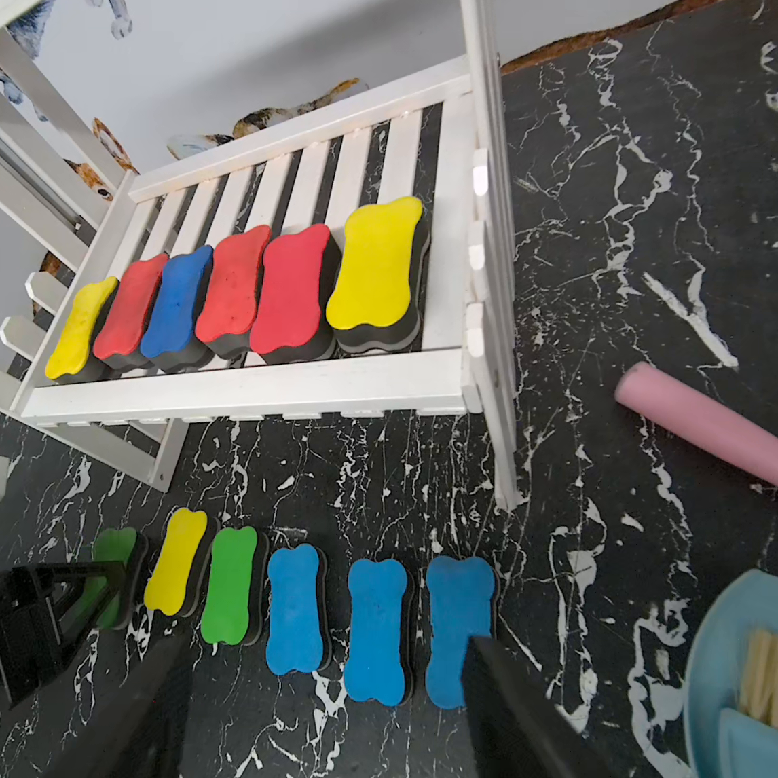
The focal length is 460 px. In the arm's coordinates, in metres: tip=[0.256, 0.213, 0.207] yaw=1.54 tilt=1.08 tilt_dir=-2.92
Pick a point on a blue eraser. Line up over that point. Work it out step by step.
Blue eraser: at (463, 583)
Going straight down, the gripper lands at: (492, 693)
Offset right in the picture: about -0.005 m
Offset up in the picture: about 0.049 m
Picture right, in the arm's axes = (cos(yaw), sin(yaw)) = (cos(1.54), sin(1.54)) = (0.031, 1.000)
Picture up, in the arm's axes = (-sin(yaw), cos(yaw)) = (-1.000, 0.031)
Move = offset right * picture right + offset up * picture up = -0.005 * (0.031, 1.000) + 0.049 * (-1.000, 0.031) = (-0.049, -0.003) m
Target = tip + move = (0.256, 0.213) + (-0.049, -0.003) = (0.207, 0.210) m
Distance to move = sqrt((-0.049)^2 + (-0.003)^2) = 0.049 m
Lined up before the move (within 0.02 m)? 0.049 >= 0.02, so no
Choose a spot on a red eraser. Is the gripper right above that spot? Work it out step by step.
Red eraser: at (132, 305)
Going straight down, the gripper lands at: (492, 693)
Offset right in the picture: about -0.155 m
Offset up in the picture: about 0.184 m
Picture right, in the arm's axes = (cos(yaw), sin(yaw)) = (cos(1.54), sin(1.54)) = (0.031, 1.000)
Picture up, in the arm's axes = (-sin(yaw), cos(yaw)) = (-1.000, 0.031)
Move = offset right * picture right + offset up * picture up = -0.155 * (0.031, 1.000) + 0.184 * (-1.000, 0.031) = (-0.189, -0.149) m
Target = tip + move = (0.256, 0.213) + (-0.189, -0.149) = (0.067, 0.064) m
Distance to move = sqrt((-0.189)^2 + (-0.149)^2) = 0.241 m
Lined up (within 0.02 m)? 0.241 >= 0.02, so no
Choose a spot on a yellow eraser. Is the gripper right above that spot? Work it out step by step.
Yellow eraser: at (178, 574)
Going straight down, the gripper lands at: (492, 693)
Offset right in the picture: about -0.210 m
Offset up in the picture: about 0.071 m
Picture right, in the arm's axes = (cos(yaw), sin(yaw)) = (cos(1.54), sin(1.54)) = (0.031, 1.000)
Picture up, in the arm's axes = (-sin(yaw), cos(yaw)) = (-1.000, 0.031)
Move = offset right * picture right + offset up * picture up = -0.210 * (0.031, 1.000) + 0.071 * (-1.000, 0.031) = (-0.078, -0.208) m
Target = tip + move = (0.256, 0.213) + (-0.078, -0.208) = (0.178, 0.005) m
Distance to move = sqrt((-0.078)^2 + (-0.208)^2) = 0.222 m
Lined up (within 0.02 m)? 0.222 >= 0.02, so no
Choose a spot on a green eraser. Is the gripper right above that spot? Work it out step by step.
Green eraser: at (232, 625)
Going straight down, the gripper lands at: (492, 693)
Offset right in the picture: about -0.158 m
Offset up in the picture: about 0.036 m
Picture right, in the arm's axes = (cos(yaw), sin(yaw)) = (cos(1.54), sin(1.54)) = (0.031, 1.000)
Picture up, in the arm's axes = (-sin(yaw), cos(yaw)) = (-1.000, 0.031)
Move = offset right * picture right + offset up * picture up = -0.158 * (0.031, 1.000) + 0.036 * (-1.000, 0.031) = (-0.041, -0.157) m
Target = tip + move = (0.256, 0.213) + (-0.041, -0.157) = (0.215, 0.056) m
Distance to move = sqrt((-0.041)^2 + (-0.157)^2) = 0.162 m
Lined up (within 0.02 m)? 0.162 >= 0.02, so no
